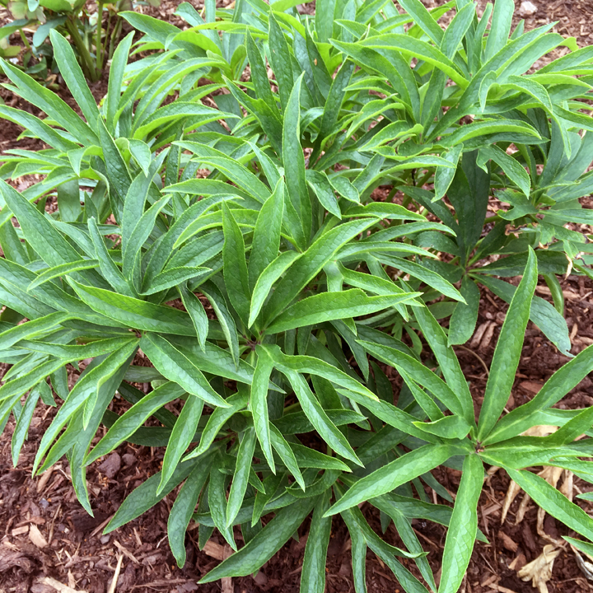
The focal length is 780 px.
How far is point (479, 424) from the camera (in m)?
0.496
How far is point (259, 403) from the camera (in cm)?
44.9
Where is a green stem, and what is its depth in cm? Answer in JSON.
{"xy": [82, 52], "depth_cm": 84.7}
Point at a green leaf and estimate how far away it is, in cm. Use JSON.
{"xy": [508, 350], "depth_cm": 48.6}
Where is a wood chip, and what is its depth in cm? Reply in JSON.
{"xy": [58, 585], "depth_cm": 58.7}
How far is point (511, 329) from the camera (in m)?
0.483
